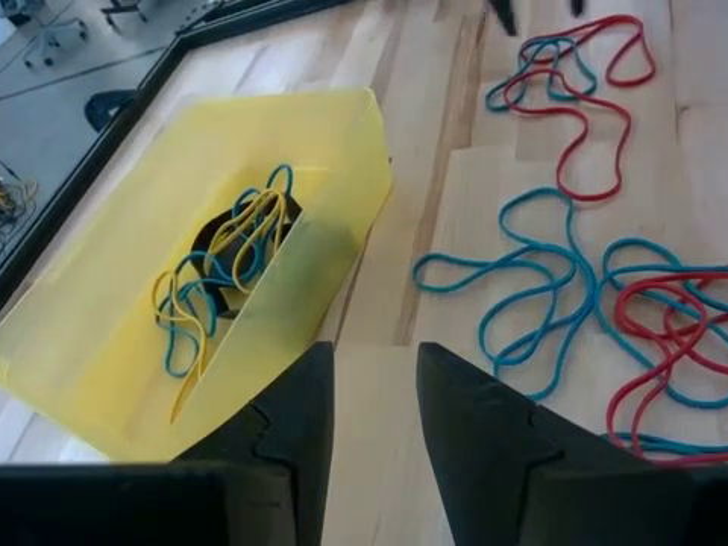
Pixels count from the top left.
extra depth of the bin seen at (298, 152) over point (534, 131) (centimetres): 6
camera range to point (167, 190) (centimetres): 39
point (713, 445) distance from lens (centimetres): 19
